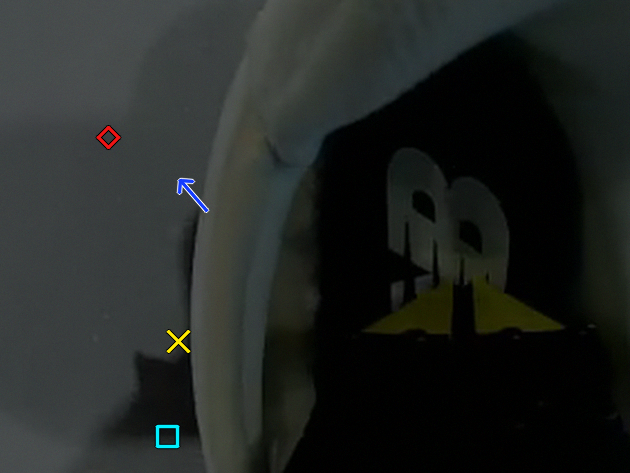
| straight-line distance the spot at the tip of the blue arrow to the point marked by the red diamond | 1.1in |
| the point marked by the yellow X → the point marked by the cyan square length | 1.4in |
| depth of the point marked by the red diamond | 5.6in |
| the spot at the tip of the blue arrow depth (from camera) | 5.6in |
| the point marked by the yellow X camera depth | 5.7in |
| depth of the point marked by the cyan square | 5.8in |
